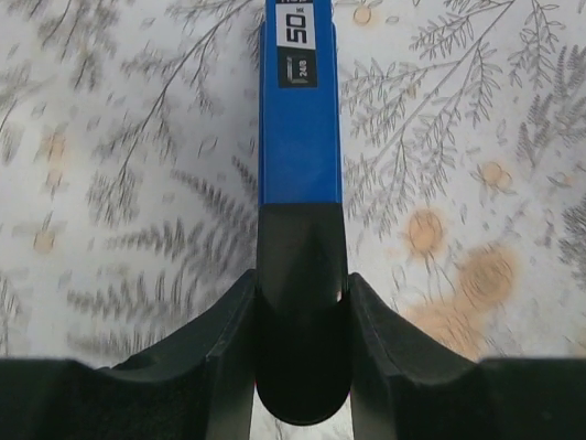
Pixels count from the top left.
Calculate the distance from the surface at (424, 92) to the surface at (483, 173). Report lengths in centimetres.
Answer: They're about 4.9 cm apart.
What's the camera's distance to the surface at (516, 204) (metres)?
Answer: 0.206 m.
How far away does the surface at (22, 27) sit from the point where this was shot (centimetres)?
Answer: It's roughly 19.0 cm from the lens.
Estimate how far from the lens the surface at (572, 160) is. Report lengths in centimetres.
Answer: 20.7 cm.
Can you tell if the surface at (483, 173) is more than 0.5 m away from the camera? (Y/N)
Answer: N.
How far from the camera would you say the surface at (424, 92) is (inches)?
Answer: It's roughly 8.0 in from the lens.
